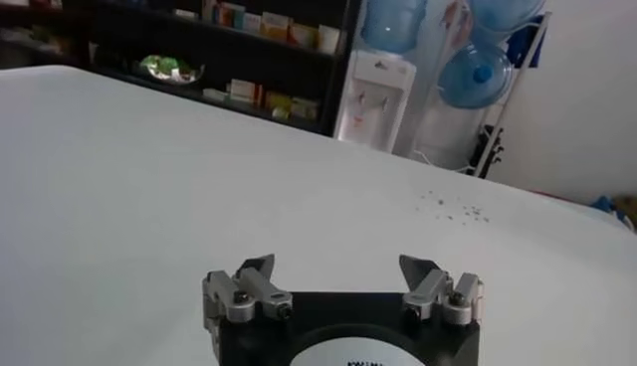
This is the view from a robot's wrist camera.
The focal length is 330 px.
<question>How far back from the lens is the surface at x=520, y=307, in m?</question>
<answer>0.337</answer>
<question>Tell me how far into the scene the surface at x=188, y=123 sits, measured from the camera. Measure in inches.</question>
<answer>23.2</answer>
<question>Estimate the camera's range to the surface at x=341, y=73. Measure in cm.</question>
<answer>168.1</answer>
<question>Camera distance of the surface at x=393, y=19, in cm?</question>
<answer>142.1</answer>
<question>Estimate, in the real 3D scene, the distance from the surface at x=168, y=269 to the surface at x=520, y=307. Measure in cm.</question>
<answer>35.1</answer>
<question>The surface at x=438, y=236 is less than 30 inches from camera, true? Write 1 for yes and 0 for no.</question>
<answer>1</answer>
